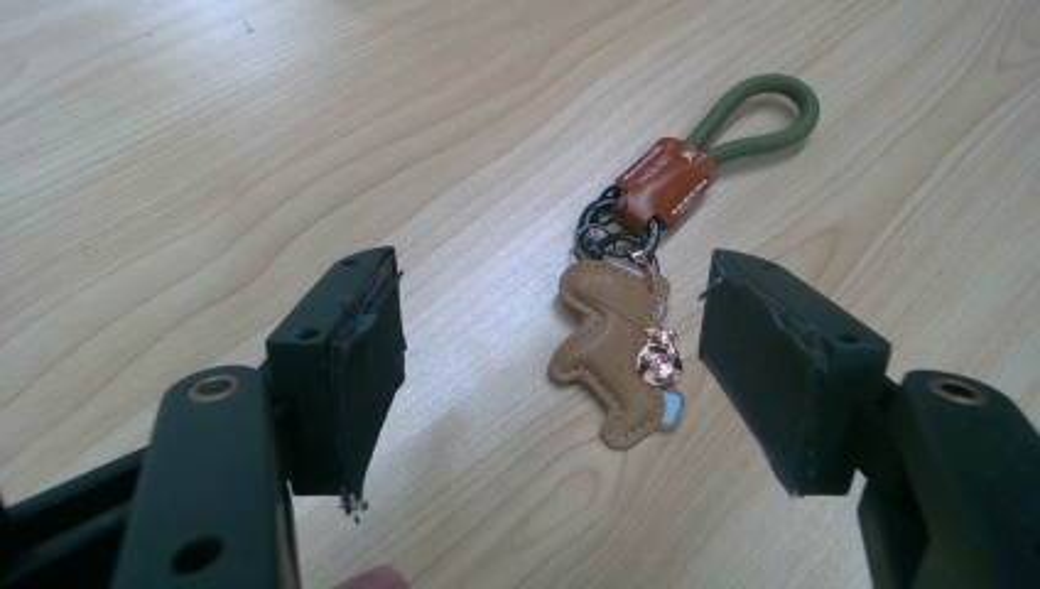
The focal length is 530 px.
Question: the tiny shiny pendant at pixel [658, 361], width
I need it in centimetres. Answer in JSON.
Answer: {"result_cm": 1.3}

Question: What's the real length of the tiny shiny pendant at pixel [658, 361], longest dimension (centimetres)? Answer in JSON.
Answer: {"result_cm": 1.8}

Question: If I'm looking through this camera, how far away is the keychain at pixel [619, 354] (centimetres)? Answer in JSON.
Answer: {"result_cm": 16.1}

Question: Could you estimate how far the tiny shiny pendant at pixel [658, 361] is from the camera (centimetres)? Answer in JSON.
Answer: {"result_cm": 16.3}

